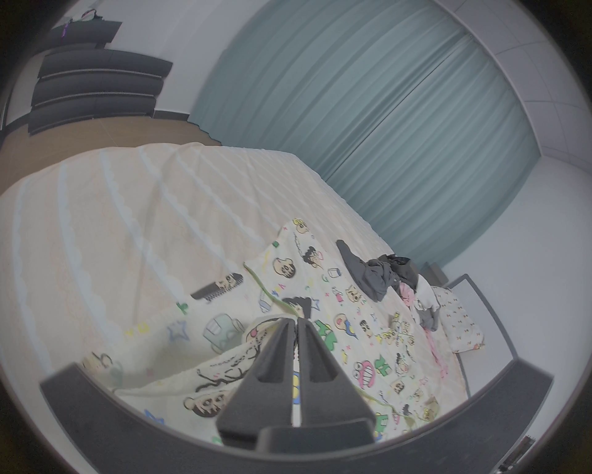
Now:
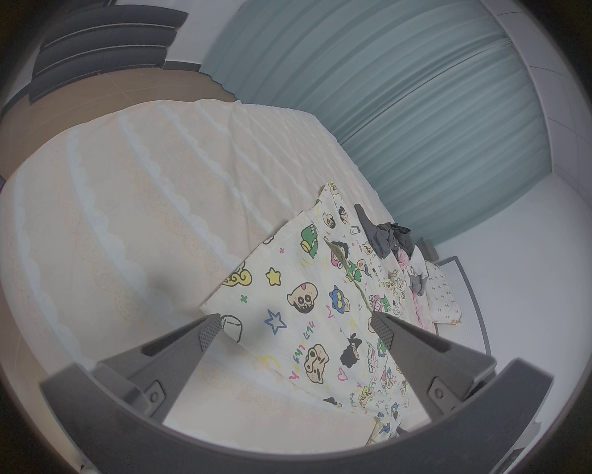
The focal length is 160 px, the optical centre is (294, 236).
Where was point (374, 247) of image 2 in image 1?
[365, 289]
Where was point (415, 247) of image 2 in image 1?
[419, 277]
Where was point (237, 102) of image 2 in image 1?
[195, 144]
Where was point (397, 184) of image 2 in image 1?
[390, 212]
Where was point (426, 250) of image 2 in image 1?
[433, 274]
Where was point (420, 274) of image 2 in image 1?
[430, 307]
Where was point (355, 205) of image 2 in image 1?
[337, 242]
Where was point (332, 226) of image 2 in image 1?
[290, 275]
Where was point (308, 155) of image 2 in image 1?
[274, 191]
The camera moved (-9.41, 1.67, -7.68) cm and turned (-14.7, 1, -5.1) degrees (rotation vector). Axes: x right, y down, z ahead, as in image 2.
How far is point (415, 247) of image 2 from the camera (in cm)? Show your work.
Same point in image 1: (419, 277)
Lens distortion: too large to triangulate
Depth ≈ 75.9 cm
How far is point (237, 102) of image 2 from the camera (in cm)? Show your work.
Same point in image 1: (195, 144)
Lens distortion: too large to triangulate
Depth ≈ 34.0 cm
